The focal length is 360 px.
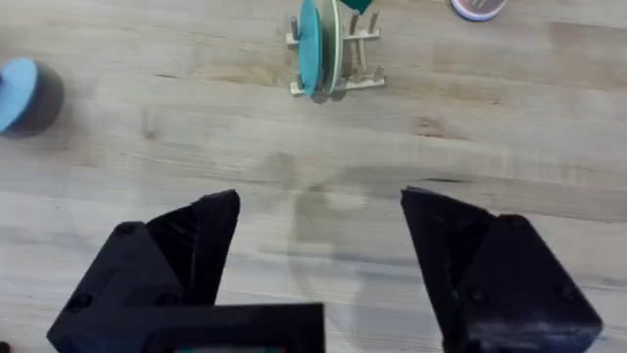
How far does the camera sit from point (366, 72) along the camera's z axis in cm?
49.6

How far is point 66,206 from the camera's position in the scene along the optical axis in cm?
48.3

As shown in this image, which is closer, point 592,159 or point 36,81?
point 36,81

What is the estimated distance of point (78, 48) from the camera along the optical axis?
19.47 inches

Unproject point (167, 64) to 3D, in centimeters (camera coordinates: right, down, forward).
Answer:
(-20.8, -14.8, 49.4)

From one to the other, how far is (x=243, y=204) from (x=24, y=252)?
0.300 metres

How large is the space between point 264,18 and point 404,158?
0.901 feet

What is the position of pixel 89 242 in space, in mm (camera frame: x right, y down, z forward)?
(-306, 96, 480)

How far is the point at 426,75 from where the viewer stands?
49.6 cm

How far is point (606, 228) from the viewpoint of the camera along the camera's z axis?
19.15 inches

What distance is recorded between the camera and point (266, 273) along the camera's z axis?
0.480m

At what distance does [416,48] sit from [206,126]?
12.20 inches

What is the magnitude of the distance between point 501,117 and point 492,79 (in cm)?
5.3

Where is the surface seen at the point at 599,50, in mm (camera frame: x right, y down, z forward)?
(393, -169, 501)

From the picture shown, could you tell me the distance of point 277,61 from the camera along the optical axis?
495 mm

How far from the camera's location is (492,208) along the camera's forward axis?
488mm

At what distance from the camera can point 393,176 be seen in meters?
0.488

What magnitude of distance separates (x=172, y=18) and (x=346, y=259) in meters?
0.409

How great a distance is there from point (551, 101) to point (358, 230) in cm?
32.2
